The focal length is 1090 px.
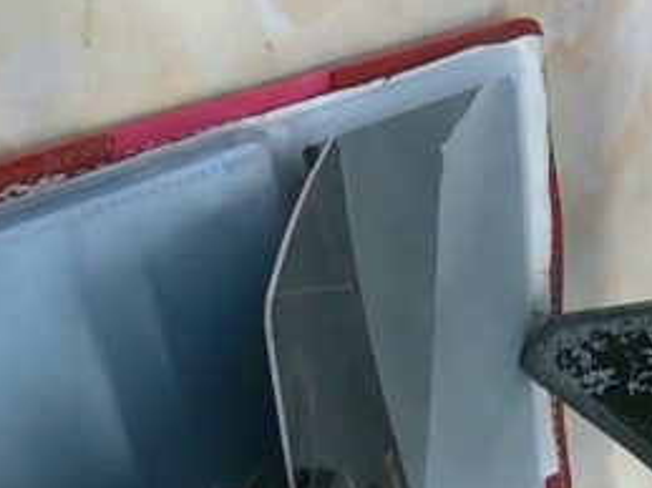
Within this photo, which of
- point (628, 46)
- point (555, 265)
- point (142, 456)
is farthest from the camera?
point (628, 46)

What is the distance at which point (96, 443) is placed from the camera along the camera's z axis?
140 mm

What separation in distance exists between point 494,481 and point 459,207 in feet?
0.182

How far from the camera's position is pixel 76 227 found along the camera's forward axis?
0.137 m

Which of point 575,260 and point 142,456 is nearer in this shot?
point 142,456

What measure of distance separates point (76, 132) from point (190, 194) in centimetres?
1.8

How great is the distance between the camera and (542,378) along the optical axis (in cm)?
21.0

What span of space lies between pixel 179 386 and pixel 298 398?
0.070ft

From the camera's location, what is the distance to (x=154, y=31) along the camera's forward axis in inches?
5.96

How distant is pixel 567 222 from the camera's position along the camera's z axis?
0.238 meters

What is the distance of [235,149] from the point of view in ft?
0.519

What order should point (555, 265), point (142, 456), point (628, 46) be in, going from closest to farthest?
point (142, 456) < point (555, 265) < point (628, 46)

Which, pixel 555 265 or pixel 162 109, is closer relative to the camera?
pixel 162 109

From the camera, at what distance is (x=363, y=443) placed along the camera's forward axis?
0.180m

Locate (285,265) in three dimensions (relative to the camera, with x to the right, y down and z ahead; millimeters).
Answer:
(-6, 3, 161)

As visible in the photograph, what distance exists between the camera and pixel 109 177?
14.4 cm

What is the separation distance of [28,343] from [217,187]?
0.122ft

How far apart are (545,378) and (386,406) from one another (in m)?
0.040

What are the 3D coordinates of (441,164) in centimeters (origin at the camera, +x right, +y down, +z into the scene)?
(2.0, -1.3, 19.4)

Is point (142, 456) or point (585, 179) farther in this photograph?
point (585, 179)

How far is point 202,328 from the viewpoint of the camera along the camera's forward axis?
154mm

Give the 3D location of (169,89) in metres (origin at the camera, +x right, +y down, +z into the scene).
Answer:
(-0.022, -0.021, 0.154)
